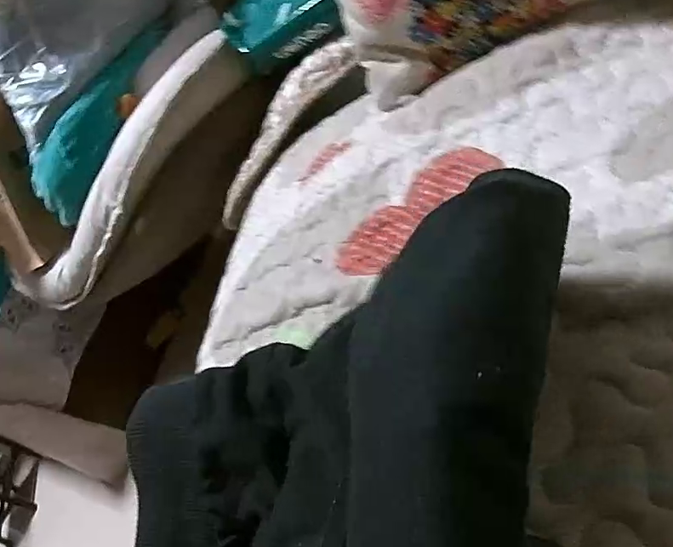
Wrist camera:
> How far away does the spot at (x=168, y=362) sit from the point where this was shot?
1193 mm.
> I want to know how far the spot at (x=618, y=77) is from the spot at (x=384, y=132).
140 mm.
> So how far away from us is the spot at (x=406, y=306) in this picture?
108 mm.
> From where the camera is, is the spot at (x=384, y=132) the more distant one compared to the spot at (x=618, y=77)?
Yes.
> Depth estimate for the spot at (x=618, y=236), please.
158 mm.
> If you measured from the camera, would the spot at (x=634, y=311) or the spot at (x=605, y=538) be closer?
The spot at (x=605, y=538).
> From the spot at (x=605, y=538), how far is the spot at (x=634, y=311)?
73 mm.
